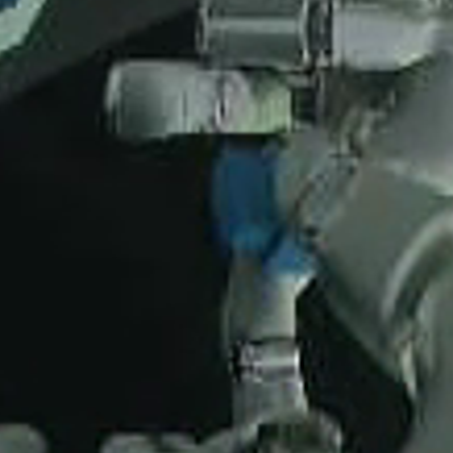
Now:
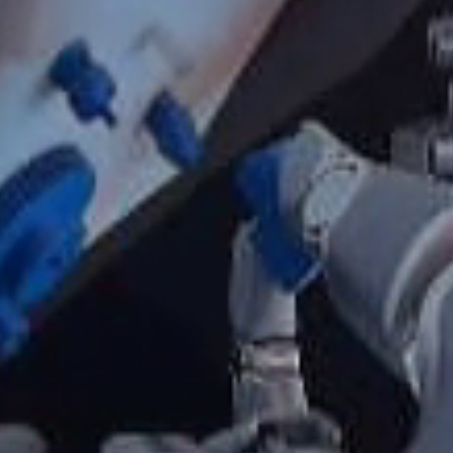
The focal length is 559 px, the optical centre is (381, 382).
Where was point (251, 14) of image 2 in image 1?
out of view
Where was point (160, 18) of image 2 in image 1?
out of view
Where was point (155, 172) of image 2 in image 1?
out of view
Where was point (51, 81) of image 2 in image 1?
out of view
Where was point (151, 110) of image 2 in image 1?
out of view
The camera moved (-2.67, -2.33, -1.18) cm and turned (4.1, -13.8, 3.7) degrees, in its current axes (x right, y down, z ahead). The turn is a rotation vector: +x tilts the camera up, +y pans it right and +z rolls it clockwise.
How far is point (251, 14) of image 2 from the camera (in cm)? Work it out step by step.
Match in image 1: out of view, so can't triangulate
Estimated depth: about 22.7 cm
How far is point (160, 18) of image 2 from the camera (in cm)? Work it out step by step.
Match in image 1: out of view, so can't triangulate
Estimated depth: about 16.0 cm
